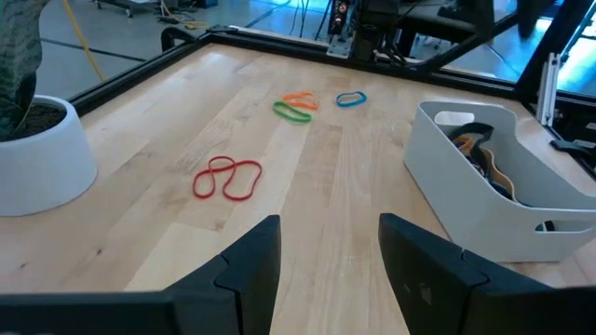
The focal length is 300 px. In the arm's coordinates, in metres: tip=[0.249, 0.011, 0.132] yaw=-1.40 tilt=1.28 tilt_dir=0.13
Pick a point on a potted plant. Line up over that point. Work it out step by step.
Potted plant: at (48, 167)
Spot straight below the gripper: below the picture
Offset right in the picture ≈ -0.216 m
Offset up in the picture ≈ 0.131 m
Picture right, in the arm's axes = (cos(yaw), sin(yaw)) = (cos(-1.40), sin(-1.40)) = (0.170, -0.985)
Picture up, in the arm's axes = (-sin(yaw), cos(yaw)) = (0.985, 0.170)
Move = offset right × picture right + offset up × picture up = -0.216 × (0.170, -0.985) + 0.131 × (0.985, 0.170) = (0.092, 0.235) m
Target = tip + move = (0.249, 0.011) + (0.092, 0.235) = (0.341, 0.246) m
Distance to move = √(0.092² + 0.235²) = 0.252 m
Lined up to begin with (within 0.02 m)? 0.252 ≥ 0.02, so no
